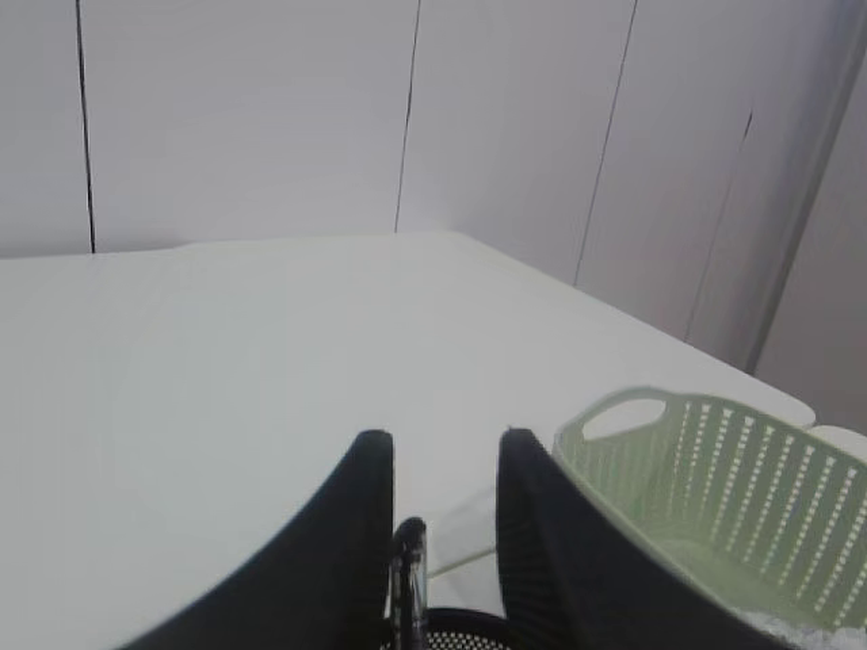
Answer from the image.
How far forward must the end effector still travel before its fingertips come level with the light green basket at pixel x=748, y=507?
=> Looks like 21.9 centimeters.
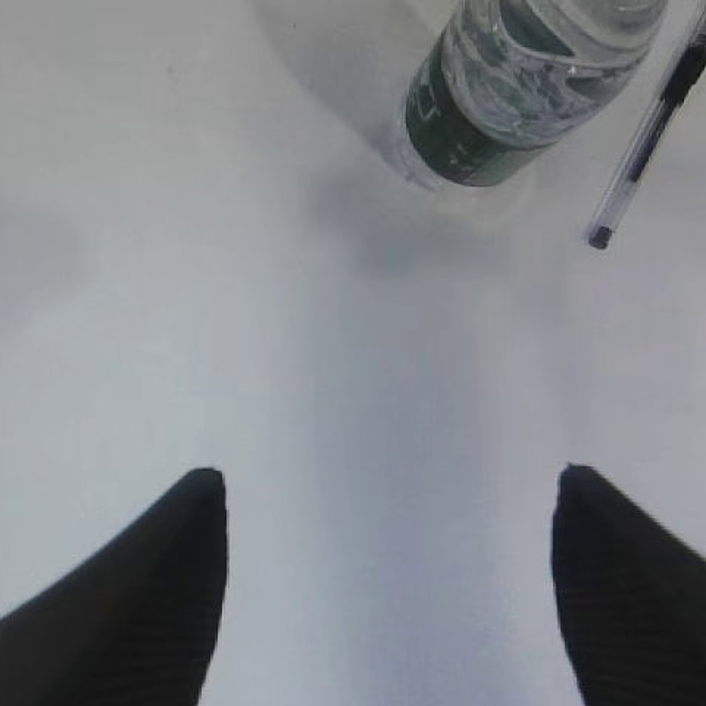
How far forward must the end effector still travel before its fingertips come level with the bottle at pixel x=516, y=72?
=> Looks like 13.9 centimeters.
